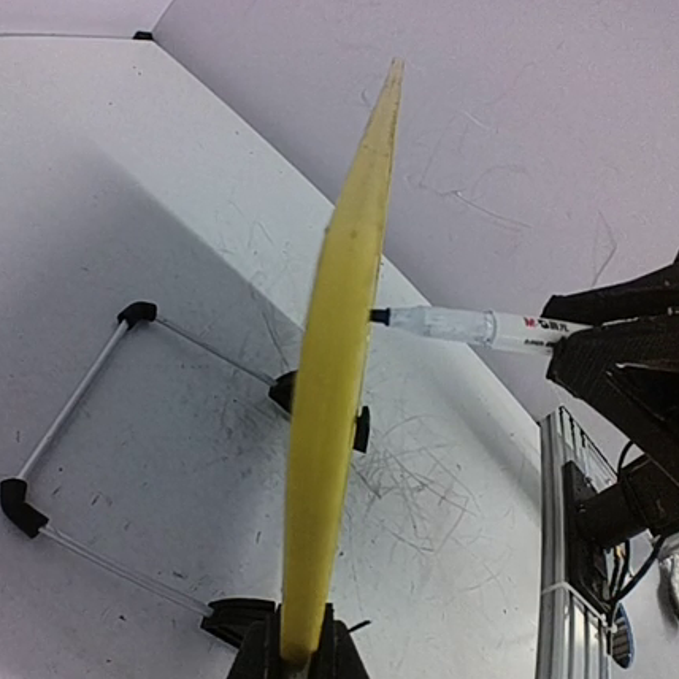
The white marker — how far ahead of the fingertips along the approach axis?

68 millimeters

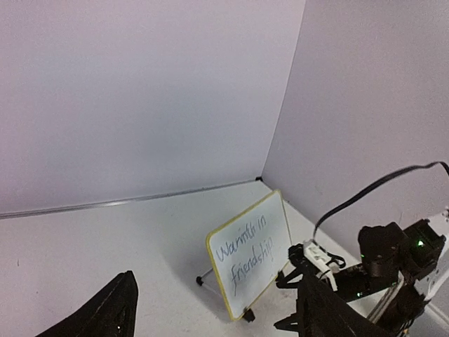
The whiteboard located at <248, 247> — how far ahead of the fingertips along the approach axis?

301 millimeters

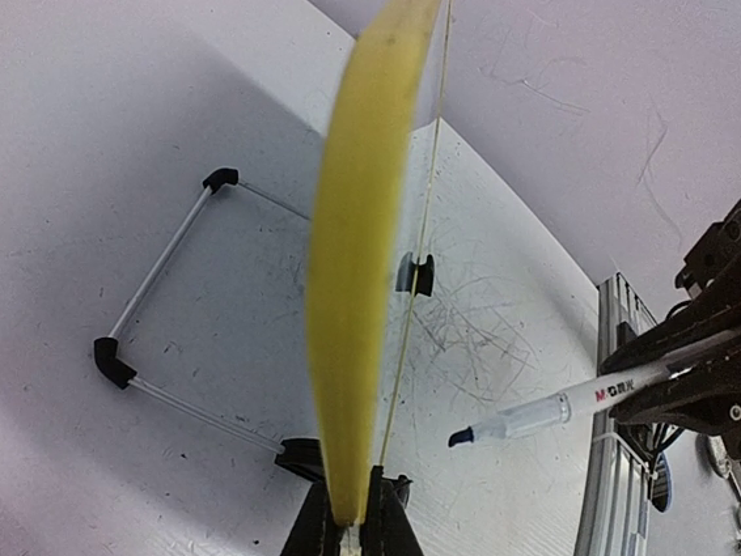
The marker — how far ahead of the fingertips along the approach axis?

26 millimeters

